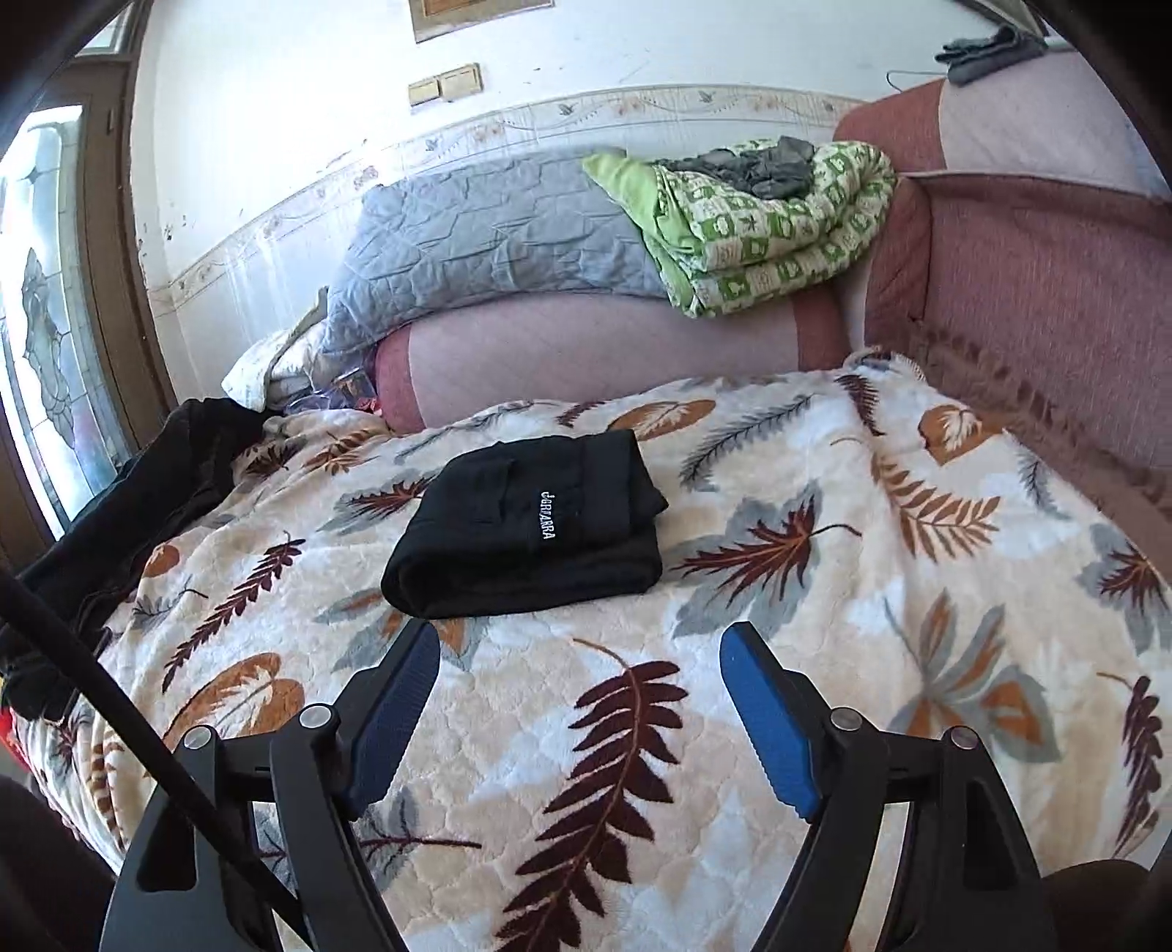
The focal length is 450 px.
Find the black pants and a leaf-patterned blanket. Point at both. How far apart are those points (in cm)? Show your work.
Black pants: pixel (528, 524), depth ≈ 30.6 cm
Leaf-patterned blanket: pixel (843, 586), depth ≈ 23.7 cm
Difference across the image ≈ 19.9 cm
Depth difference = 30.6 − 23.7 = 6.9 cm
Straight-line distance = √(difference across the image² + depth difference²) = √(19.9² + 6.9²) = 21.1 cm
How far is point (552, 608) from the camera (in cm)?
29.0
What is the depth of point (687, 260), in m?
0.519
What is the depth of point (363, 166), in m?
0.717
